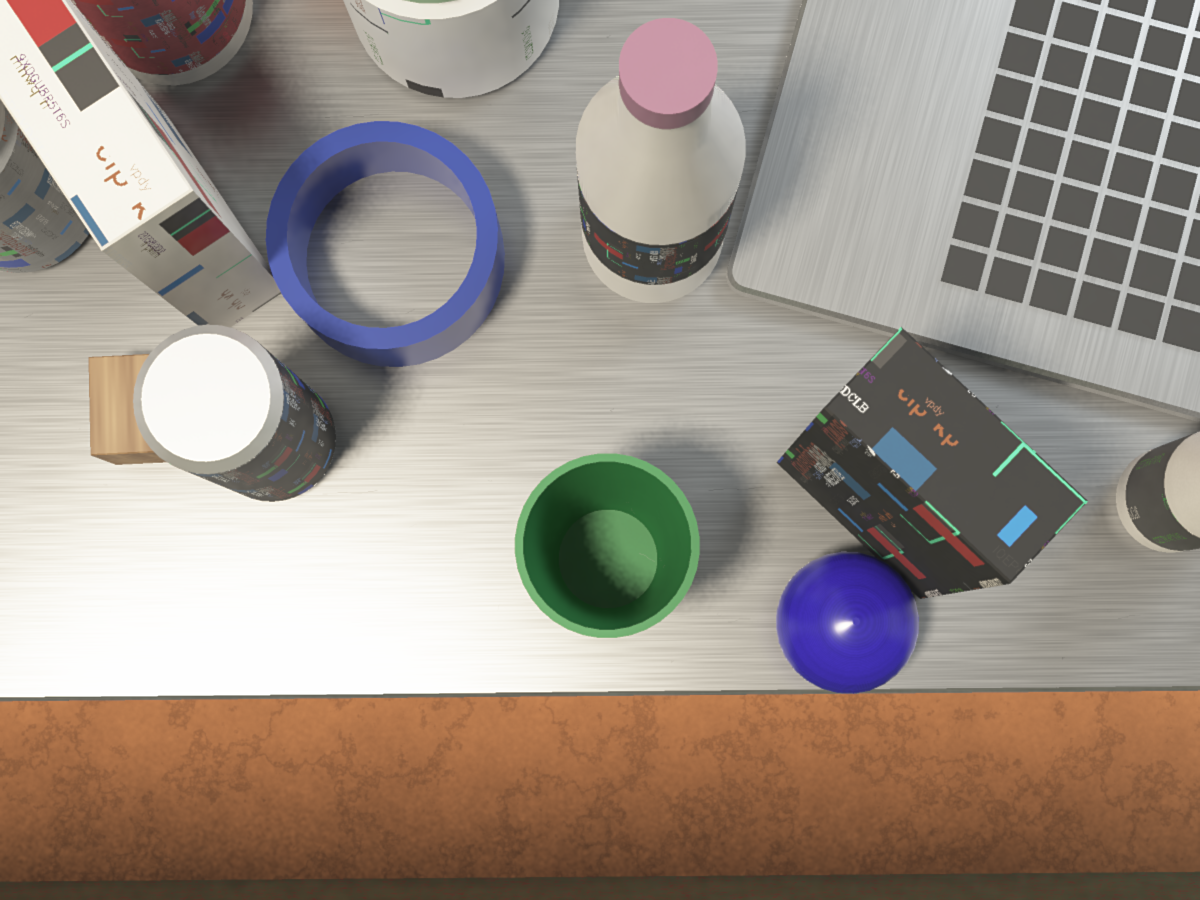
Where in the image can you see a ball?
[847,622]

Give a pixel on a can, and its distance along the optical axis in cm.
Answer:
[233,414], 65.7 cm

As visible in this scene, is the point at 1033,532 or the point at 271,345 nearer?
the point at 1033,532

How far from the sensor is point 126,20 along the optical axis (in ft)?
2.38

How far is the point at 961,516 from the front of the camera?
0.60m

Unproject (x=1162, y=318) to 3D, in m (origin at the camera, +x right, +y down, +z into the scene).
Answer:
(0.234, -0.055, 0.781)

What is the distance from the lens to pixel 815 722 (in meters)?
1.61

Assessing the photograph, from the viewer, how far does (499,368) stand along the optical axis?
0.79 metres

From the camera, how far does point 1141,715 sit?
1.61 meters

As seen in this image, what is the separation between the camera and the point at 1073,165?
78.8cm

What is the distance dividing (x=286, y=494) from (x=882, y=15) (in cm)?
32.1

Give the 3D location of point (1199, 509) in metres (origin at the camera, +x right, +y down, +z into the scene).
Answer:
(0.222, 0.022, 0.695)

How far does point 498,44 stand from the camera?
74.8 centimetres

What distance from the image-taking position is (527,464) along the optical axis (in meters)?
0.79

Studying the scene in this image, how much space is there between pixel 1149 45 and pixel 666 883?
94.2 cm

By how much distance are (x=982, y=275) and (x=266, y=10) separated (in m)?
0.33

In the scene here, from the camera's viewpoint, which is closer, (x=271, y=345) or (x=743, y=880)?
(x=271, y=345)

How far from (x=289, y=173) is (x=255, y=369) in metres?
0.13

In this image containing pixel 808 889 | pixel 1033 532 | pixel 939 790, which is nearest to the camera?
pixel 1033 532
